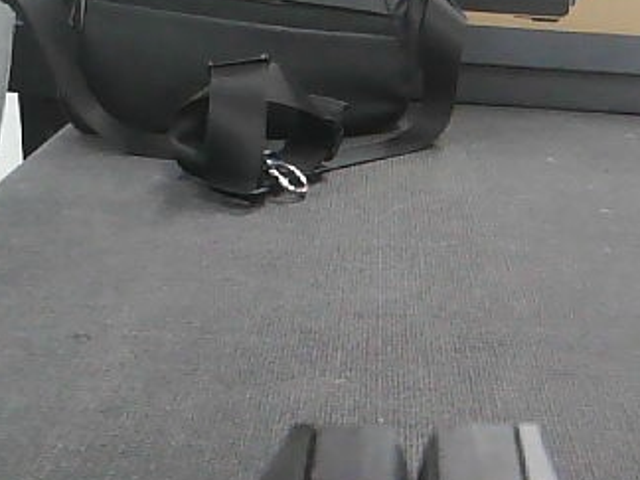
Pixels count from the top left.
Q1. Range to the point at [234, 133]?
A: 1.049 meters
B: 1.757 meters
C: 2.944 meters
D: 0.626 meters
A1. D

Q2. Does the belt at [238, 133] or the point at [81, 289] sit farther from the camera?
A: the belt at [238, 133]
B: the point at [81, 289]
A2. A

Q3. Find the real distance, not the image one, between the belt at [238, 133] and the point at [538, 461].
A: 2.513 meters
B: 1.507 meters
C: 0.542 meters
D: 0.904 meters
A3. C

Q4. Roughly how much farther back than the point at [538, 461] is the point at [263, 267]?
A: 0.457 meters
B: 0.824 meters
A4. A

Q5. For this image, determine the depth of the point at [206, 184].
A: 0.675 meters
B: 0.471 meters
A5. A

Q6. Estimate depth: the point at [317, 305].
A: 0.510 meters
B: 1.007 meters
C: 1.989 meters
A6. A

Q7. Tell me the distance from the camera to the point at [76, 313].
A: 0.497 meters
B: 0.802 meters
C: 0.308 meters
D: 0.191 meters
A7. A

